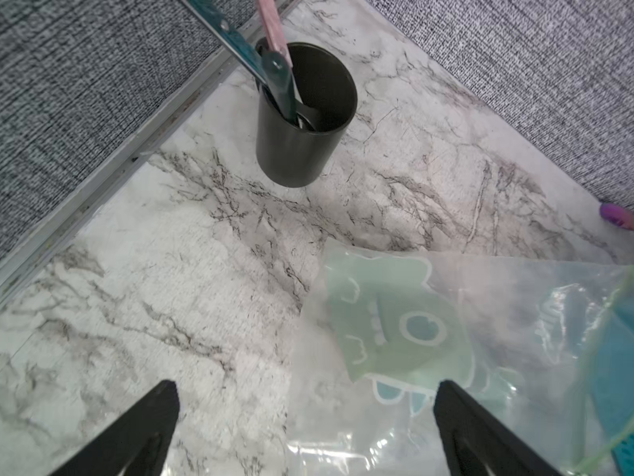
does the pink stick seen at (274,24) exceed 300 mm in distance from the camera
Nope
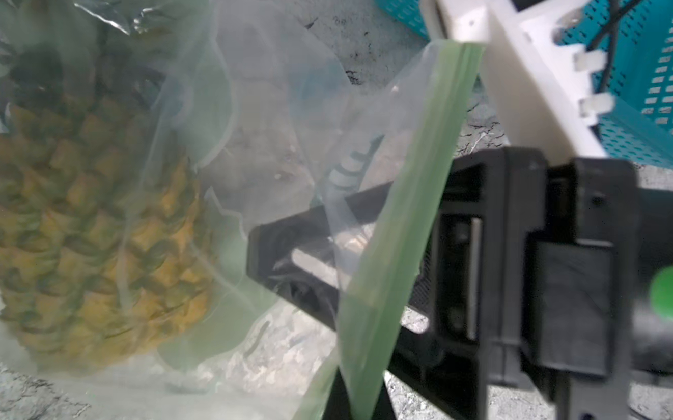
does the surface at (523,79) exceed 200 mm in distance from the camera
Nope
